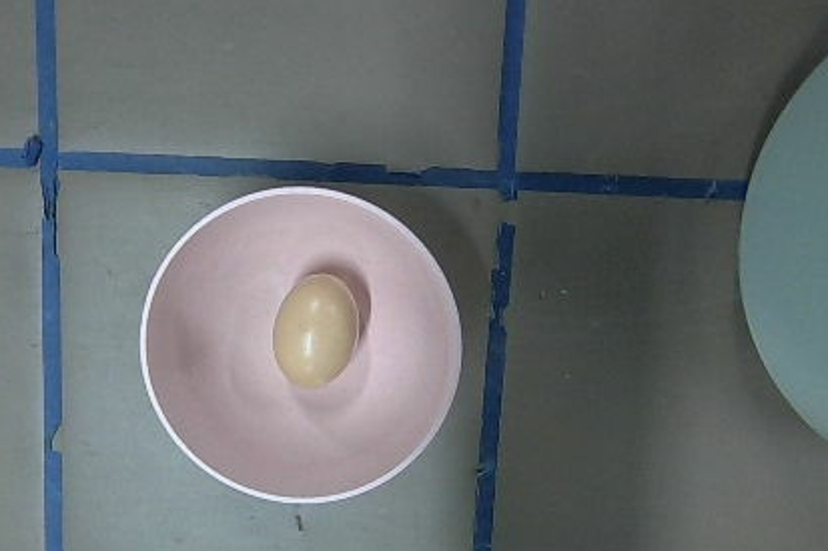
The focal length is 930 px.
breadth of the egg (inches): 1.7
the egg distance to camera (inches): 18.1
